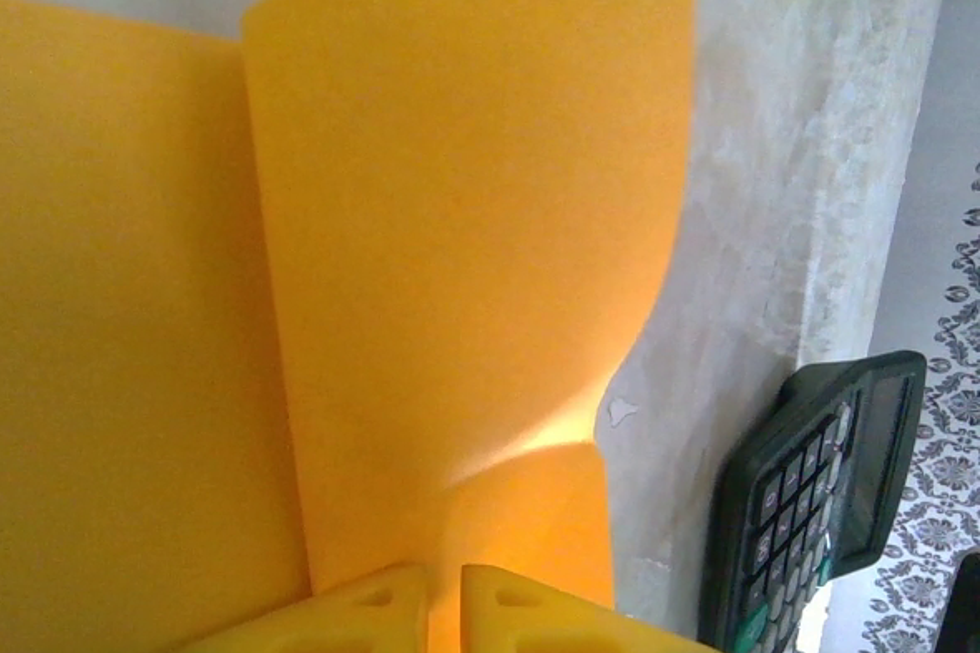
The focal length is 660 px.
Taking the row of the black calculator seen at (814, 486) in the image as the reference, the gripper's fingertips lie below it.
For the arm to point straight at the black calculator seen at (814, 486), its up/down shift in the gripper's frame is 3.4 inches down.
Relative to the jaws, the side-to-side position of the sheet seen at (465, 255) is 0.1 inches right.
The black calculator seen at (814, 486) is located 8.8 inches from the end effector's fingertips.
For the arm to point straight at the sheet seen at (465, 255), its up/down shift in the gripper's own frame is 1.9 inches up.
